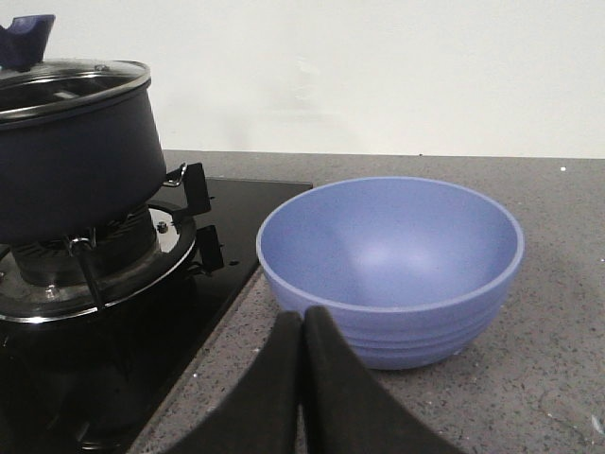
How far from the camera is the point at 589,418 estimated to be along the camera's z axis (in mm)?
231

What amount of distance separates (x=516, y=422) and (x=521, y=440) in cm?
1.0

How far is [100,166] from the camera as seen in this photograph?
0.311 metres

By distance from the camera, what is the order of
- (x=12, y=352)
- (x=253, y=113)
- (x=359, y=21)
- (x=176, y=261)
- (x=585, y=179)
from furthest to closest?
(x=253, y=113) > (x=359, y=21) > (x=585, y=179) > (x=176, y=261) > (x=12, y=352)

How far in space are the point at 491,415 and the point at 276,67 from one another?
17.74 inches

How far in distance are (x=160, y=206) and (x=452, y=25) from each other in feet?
1.154

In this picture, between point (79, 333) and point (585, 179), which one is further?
point (585, 179)

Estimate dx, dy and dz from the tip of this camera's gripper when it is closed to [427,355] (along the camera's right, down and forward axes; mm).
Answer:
(58, 35, 109)

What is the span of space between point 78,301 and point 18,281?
0.067 metres

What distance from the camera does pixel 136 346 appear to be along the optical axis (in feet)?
0.997

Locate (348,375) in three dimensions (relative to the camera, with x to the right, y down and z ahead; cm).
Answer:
(0.7, 2.8, 8.2)

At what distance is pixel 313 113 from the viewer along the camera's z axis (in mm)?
579

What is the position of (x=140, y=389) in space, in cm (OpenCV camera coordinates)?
(-9.7, 10.0, 27.2)

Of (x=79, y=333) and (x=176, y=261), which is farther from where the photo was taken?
(x=176, y=261)

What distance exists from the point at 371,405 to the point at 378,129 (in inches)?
20.31

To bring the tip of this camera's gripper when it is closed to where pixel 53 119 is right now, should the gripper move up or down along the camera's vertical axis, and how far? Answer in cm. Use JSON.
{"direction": "up", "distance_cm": 9.0}

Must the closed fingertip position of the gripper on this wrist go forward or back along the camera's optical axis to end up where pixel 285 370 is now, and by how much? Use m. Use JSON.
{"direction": "back", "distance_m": 0.034}

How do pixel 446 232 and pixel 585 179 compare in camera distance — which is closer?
pixel 446 232

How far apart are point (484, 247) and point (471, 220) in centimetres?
2.1

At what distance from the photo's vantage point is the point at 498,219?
0.277 metres

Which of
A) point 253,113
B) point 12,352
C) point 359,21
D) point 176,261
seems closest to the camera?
point 12,352

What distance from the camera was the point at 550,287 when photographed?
32.3cm

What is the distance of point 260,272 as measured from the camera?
0.373m

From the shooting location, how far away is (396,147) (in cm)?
56.9

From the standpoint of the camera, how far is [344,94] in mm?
555

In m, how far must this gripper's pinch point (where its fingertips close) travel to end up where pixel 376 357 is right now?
0.120

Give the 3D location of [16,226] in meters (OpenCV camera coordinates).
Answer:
(-0.188, 0.006, 0.303)
